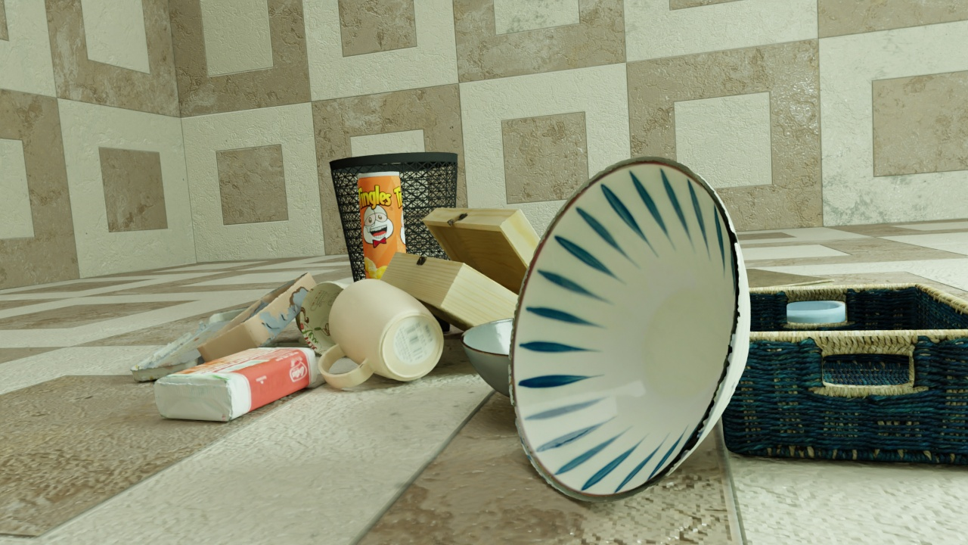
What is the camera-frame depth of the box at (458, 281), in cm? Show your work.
Edges: (384, 272), (526, 271)
Real size across the line of sight ≈ 14.8 cm
Size in the image = sqrt((526 - 384)^2 + (272 - 271)^2) = 142 px
Focal length ≈ 690 px
Distance from the camera = focal length * real size / size in the image = 690 * 14.8 / 142 = 71.9 cm
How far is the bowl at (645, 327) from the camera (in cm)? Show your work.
Edges: (625, 159), (625, 497)
Real size across the line of sight ≈ 18.1 cm
Size in the image = 497 - 159 = 338 px
Distance from the camera = focal length * real size / size in the image = 690 * 18.1 / 338 = 36.9 cm
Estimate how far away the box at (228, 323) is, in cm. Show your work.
Edges: (131, 369), (312, 288)
Real size across the line of sight ≈ 22.4 cm
Size in the image = sqrt((312 - 131)^2 + (369 - 288)^2) = 198 px
Distance from the camera = focal length * real size / size in the image = 690 * 22.4 / 198 = 78.1 cm
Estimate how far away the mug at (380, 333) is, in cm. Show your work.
Edges: (321, 355), (441, 355)
Real size across the line of sight ≈ 10.9 cm
Size in the image = 441 - 321 = 120 px
Distance from the camera = focal length * real size / size in the image = 690 * 10.9 / 120 = 62.7 cm
